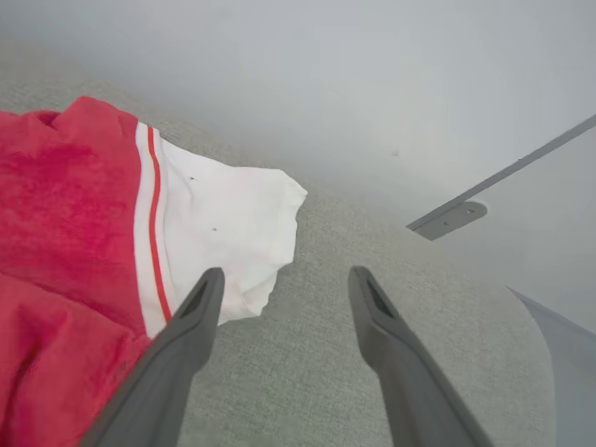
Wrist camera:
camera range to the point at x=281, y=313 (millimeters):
228
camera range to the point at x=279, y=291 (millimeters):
234
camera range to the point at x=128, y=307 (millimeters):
192
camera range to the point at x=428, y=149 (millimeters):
371
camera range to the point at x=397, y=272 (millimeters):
292
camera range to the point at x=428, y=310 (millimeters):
290
